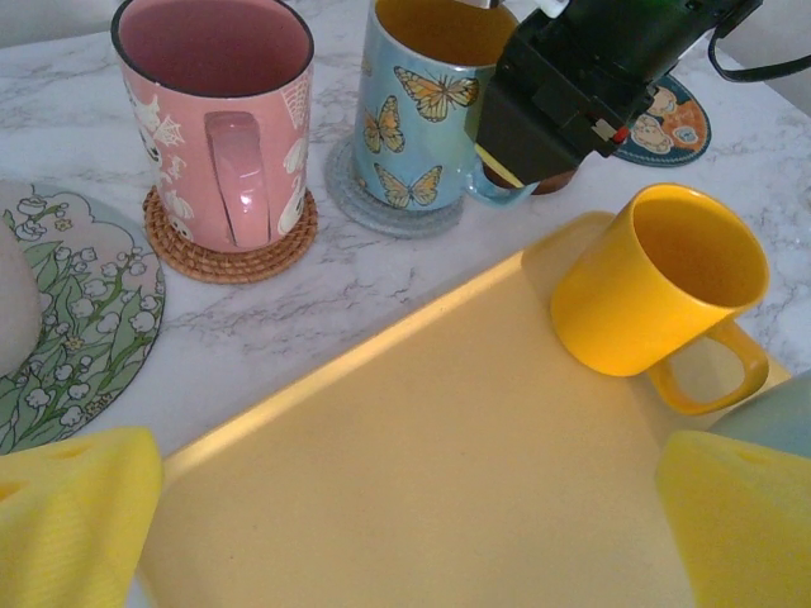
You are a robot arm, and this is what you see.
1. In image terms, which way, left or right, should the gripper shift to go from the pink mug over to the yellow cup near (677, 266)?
right
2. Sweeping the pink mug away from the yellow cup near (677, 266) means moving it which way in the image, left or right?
left
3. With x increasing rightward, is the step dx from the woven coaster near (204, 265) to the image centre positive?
yes
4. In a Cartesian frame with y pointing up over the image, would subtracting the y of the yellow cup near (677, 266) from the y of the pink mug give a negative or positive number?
positive
